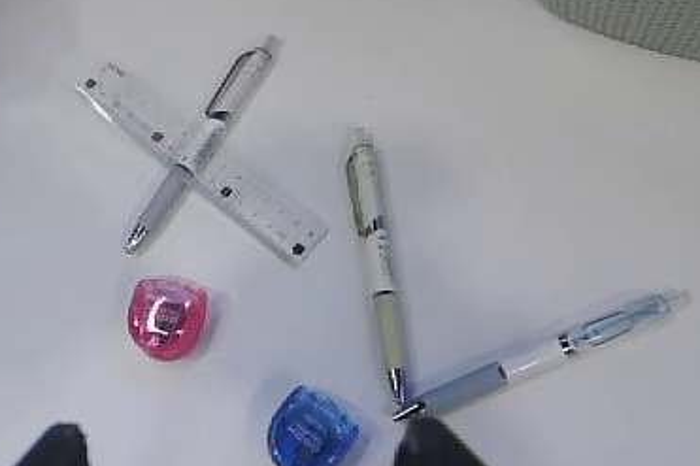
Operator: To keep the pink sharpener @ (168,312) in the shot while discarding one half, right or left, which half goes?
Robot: right
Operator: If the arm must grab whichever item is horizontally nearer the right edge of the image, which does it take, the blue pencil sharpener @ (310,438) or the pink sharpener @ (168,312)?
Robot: the blue pencil sharpener
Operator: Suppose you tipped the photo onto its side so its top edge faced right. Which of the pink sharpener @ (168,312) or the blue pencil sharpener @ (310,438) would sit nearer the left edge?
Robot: the blue pencil sharpener
